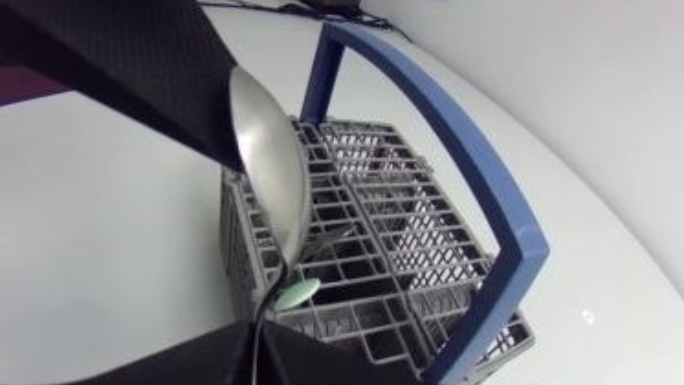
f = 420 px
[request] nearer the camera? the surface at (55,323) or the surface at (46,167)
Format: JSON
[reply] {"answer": "surface at (55,323)"}
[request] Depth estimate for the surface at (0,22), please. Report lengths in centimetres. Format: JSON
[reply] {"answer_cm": 7}
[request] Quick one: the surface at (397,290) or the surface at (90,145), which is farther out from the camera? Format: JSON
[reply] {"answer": "surface at (90,145)"}
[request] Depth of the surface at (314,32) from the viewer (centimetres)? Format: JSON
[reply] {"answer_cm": 86}
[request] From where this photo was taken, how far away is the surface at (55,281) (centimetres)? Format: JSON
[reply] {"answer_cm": 29}
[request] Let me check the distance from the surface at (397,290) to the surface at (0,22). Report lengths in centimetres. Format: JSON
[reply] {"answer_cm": 21}
